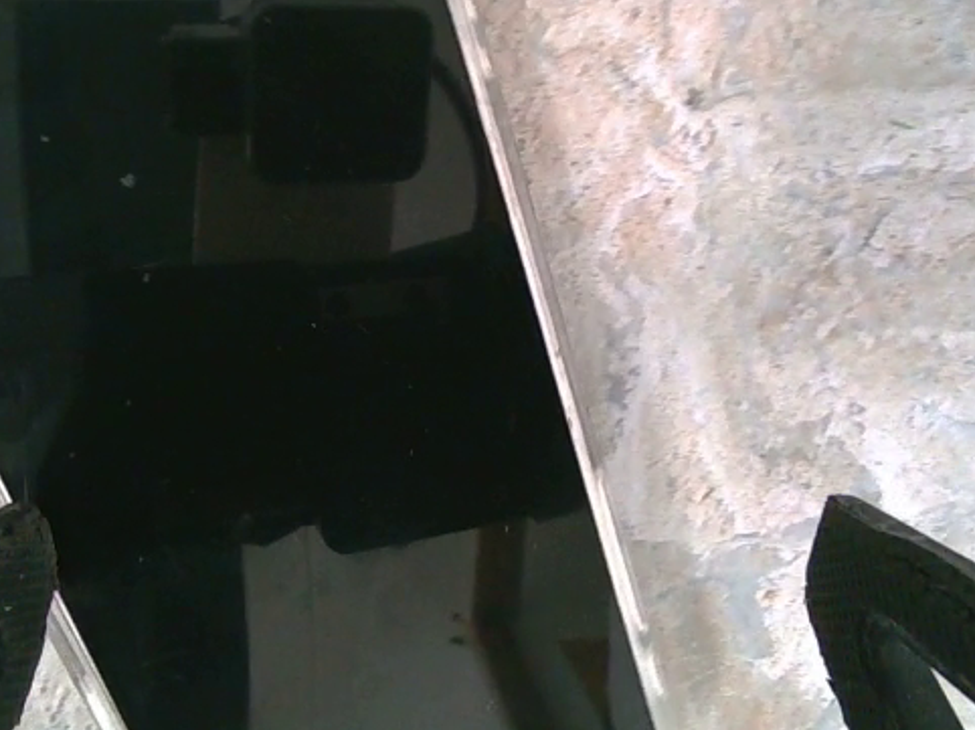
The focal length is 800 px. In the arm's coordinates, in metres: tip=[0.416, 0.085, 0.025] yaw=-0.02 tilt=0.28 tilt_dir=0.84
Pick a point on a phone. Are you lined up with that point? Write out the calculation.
Phone: pixel (221, 290)
Where the gripper would land: (406, 471)
Offset right in the picture: about -0.023 m
Offset up in the picture: about 0.029 m
Picture right, in the arm's axes = (cos(yaw), sin(yaw)) = (cos(-0.02), sin(-0.02)) = (1.000, -0.020)
Picture up, in the arm's axes = (-sin(yaw), cos(yaw)) = (0.020, 1.000)
Move = offset right * picture right + offset up * picture up = -0.023 * (1.000, -0.020) + 0.029 * (0.020, 1.000) = (-0.022, 0.029) m
New position = tip + move = (0.416, 0.085) + (-0.022, 0.029) = (0.394, 0.114) m
Length of the move = sqrt((-0.022)^2 + 0.029^2) = 0.036 m
Lined up (within 0.02 m)? 0.036 >= 0.02, so no
